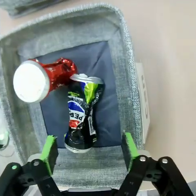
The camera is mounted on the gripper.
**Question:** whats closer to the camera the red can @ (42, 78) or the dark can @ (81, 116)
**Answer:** the red can

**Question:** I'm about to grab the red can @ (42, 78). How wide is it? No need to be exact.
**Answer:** 2 inches

